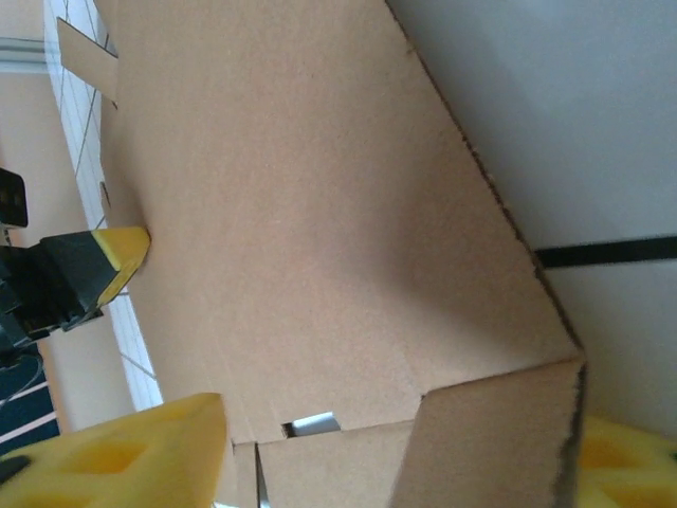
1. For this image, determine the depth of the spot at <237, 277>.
207 millimetres
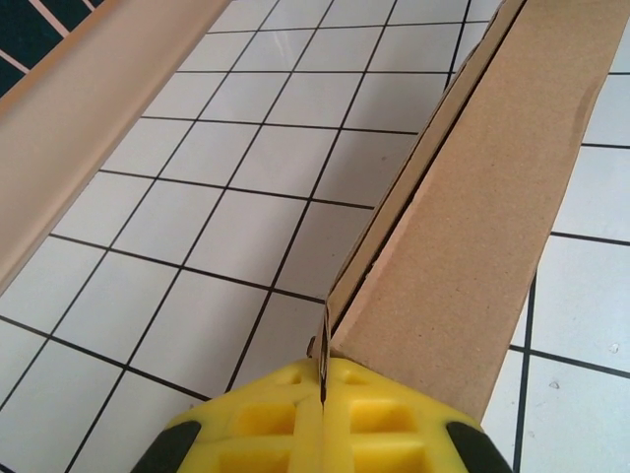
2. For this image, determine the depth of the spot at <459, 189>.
144 millimetres
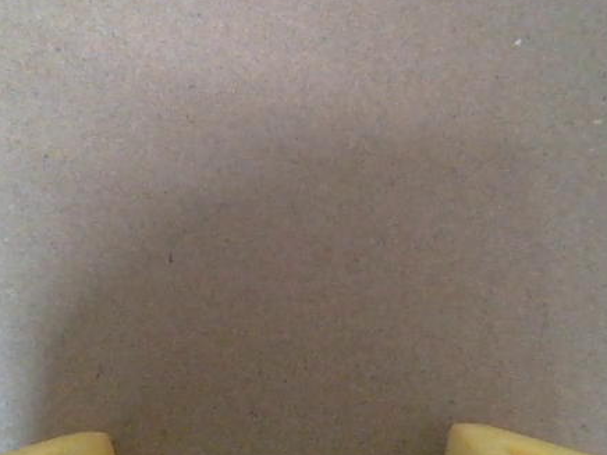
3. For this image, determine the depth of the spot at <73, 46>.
92 millimetres
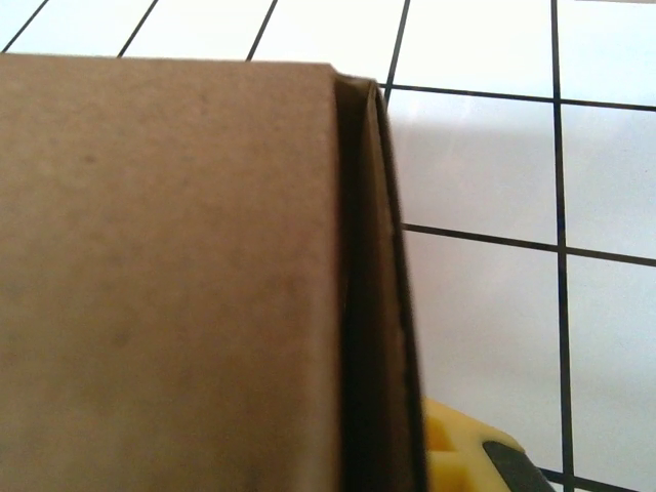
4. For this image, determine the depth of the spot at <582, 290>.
185 millimetres
